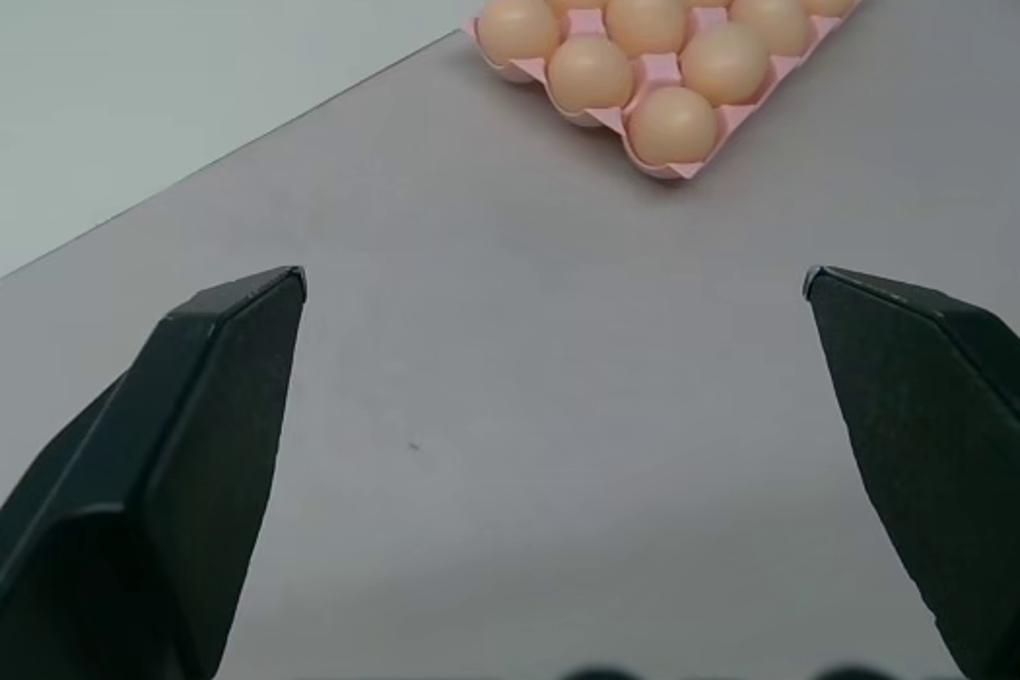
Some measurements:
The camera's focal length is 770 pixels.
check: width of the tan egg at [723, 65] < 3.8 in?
Yes
